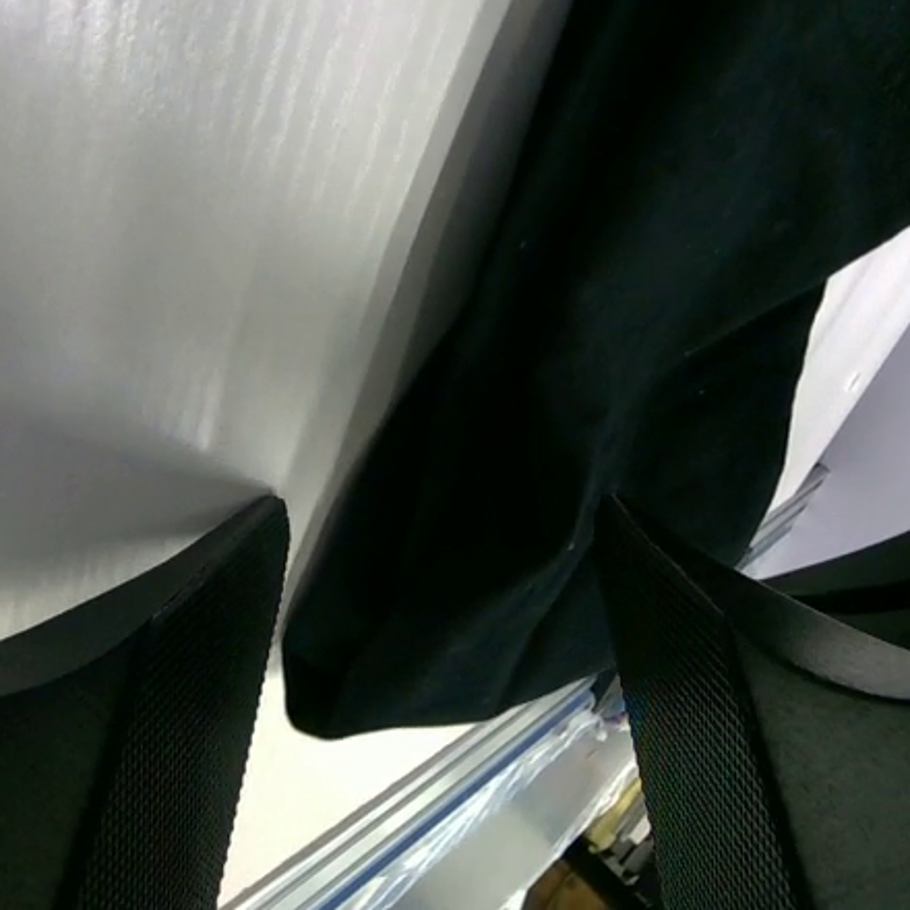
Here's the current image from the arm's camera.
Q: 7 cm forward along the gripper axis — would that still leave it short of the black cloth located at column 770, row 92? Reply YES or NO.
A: NO
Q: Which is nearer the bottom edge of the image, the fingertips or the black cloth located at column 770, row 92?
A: the fingertips
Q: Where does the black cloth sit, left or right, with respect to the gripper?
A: right
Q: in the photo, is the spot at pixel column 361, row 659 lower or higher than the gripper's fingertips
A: lower
